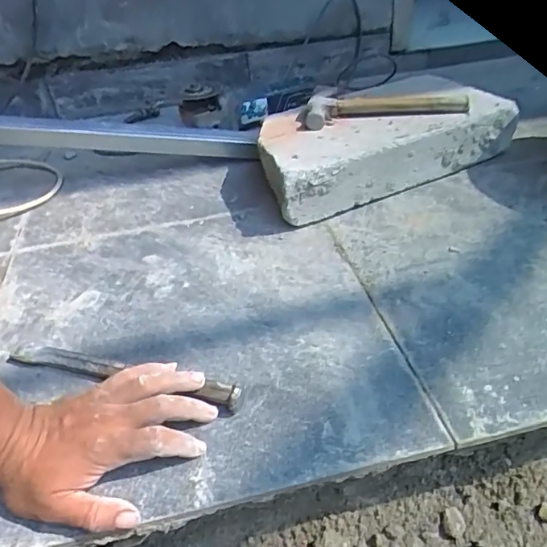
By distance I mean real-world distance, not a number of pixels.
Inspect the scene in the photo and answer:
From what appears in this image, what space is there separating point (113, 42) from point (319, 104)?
0.567m

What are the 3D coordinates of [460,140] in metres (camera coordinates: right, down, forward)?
(0.255, -0.182, 0.677)

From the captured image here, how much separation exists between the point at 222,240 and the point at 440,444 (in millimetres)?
354

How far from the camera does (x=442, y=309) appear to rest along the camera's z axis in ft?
1.633

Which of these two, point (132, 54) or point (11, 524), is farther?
point (132, 54)

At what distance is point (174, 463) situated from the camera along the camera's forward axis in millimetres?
381

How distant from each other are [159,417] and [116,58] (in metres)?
0.868

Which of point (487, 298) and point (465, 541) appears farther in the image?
point (487, 298)

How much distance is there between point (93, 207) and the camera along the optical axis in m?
0.721

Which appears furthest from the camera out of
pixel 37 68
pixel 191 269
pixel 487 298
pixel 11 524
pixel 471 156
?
pixel 37 68

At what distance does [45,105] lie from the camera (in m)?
1.044

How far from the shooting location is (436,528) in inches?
17.16

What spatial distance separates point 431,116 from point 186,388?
51.5 cm

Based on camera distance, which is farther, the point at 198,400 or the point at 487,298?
the point at 487,298

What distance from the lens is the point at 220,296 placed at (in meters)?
0.535

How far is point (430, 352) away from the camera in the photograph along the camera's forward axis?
453 millimetres

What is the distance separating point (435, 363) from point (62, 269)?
44.1cm

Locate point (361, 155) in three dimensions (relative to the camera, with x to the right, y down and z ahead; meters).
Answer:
(0.109, -0.146, 0.614)

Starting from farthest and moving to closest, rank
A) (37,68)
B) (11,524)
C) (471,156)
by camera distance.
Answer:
1. (37,68)
2. (471,156)
3. (11,524)

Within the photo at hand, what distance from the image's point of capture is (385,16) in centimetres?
96.8

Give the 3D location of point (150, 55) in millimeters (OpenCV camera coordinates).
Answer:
(-254, -449, 1018)

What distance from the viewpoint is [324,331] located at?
481 millimetres

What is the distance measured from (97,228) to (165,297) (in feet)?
0.642
